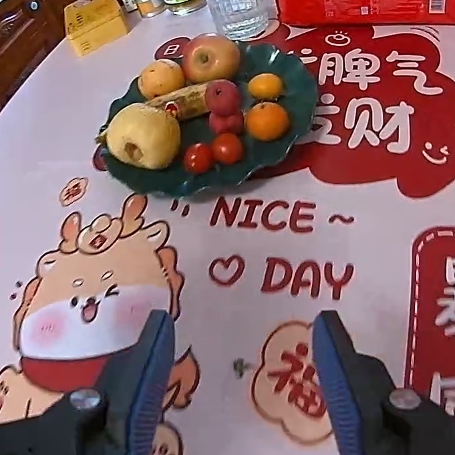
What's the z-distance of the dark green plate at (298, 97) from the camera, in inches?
16.1
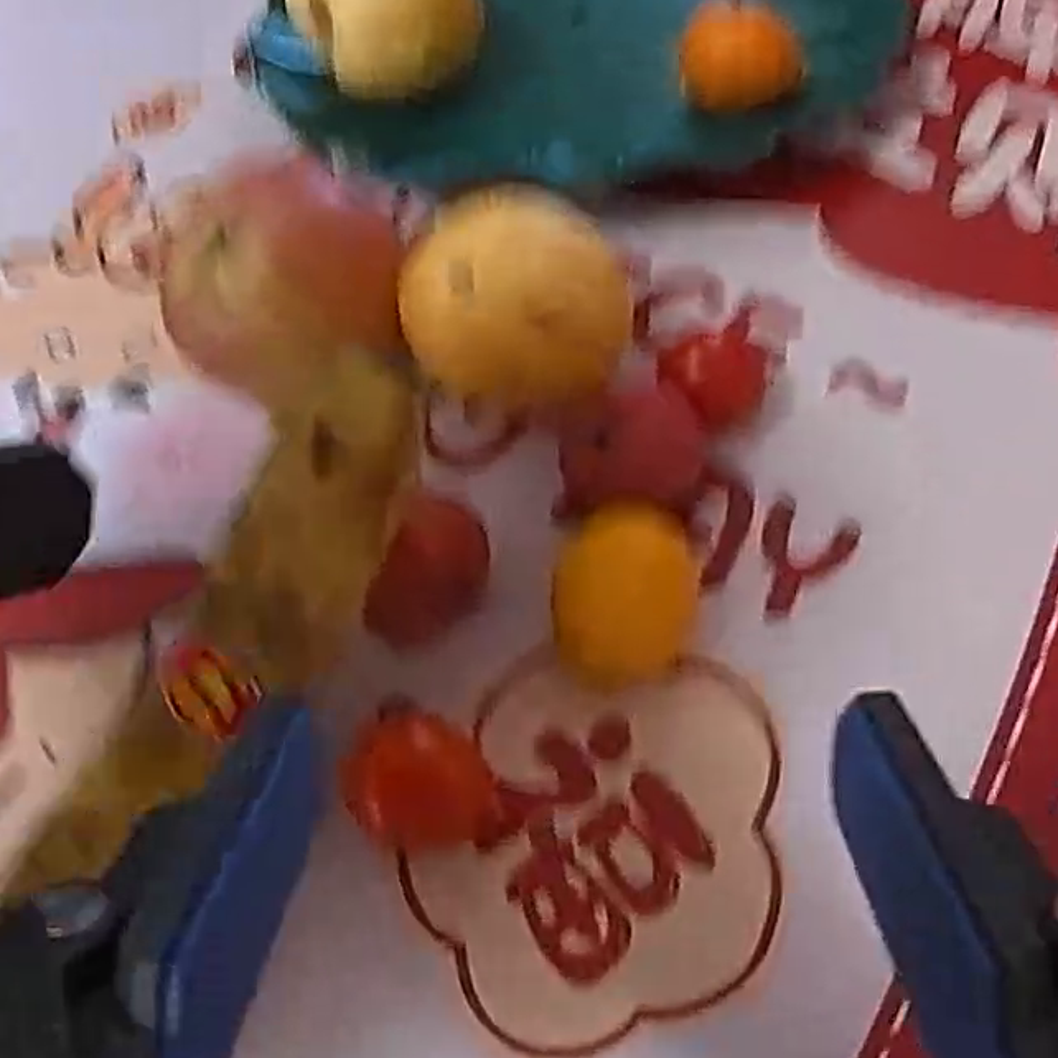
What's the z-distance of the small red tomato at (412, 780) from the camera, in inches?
7.3
